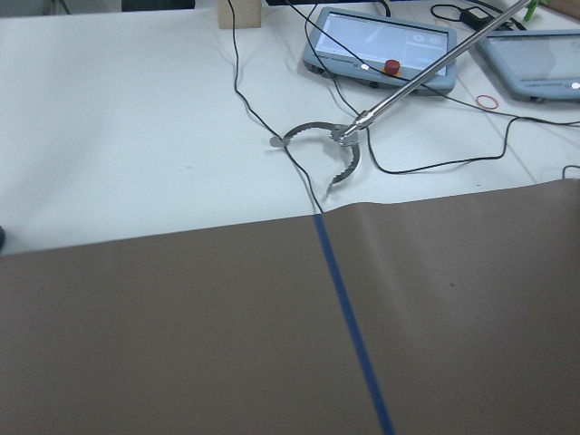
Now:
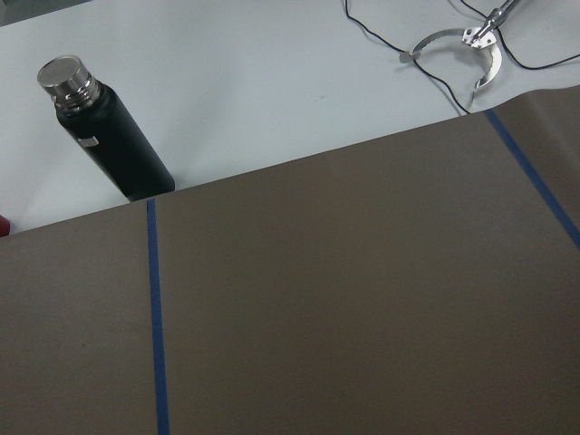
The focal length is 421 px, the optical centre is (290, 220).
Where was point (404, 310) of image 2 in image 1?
out of view
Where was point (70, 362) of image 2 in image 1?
out of view
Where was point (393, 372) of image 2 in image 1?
out of view
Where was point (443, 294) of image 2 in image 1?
out of view
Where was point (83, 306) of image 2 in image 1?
out of view
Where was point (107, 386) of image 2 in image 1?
out of view
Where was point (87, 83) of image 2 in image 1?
out of view
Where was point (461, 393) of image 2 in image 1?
out of view
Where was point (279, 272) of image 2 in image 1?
out of view
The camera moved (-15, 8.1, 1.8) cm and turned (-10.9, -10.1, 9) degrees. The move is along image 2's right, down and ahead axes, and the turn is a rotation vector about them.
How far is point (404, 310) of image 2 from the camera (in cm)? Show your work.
Same point in image 1: out of view, so can't triangulate
Estimated depth ~ 35.8 cm
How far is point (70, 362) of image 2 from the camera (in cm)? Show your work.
Same point in image 1: out of view, so can't triangulate
Estimated depth ~ 39.5 cm
